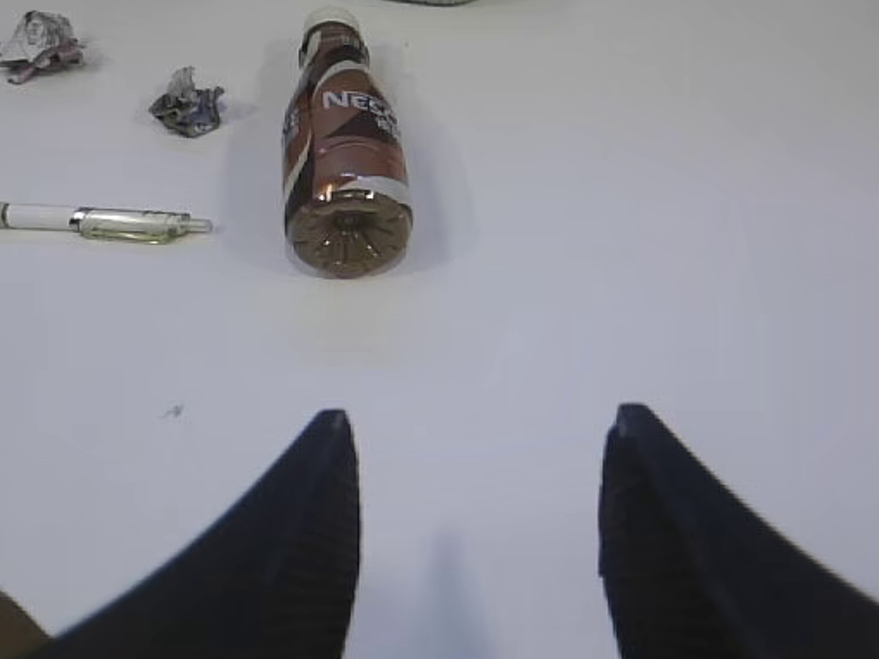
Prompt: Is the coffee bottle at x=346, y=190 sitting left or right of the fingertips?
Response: left

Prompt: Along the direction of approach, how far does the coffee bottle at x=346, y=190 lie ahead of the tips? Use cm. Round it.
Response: 24

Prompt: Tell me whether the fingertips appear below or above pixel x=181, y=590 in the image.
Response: above

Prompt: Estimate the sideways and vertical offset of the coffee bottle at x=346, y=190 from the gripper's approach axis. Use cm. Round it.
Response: left 5 and down 5

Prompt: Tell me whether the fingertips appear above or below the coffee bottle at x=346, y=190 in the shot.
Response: below

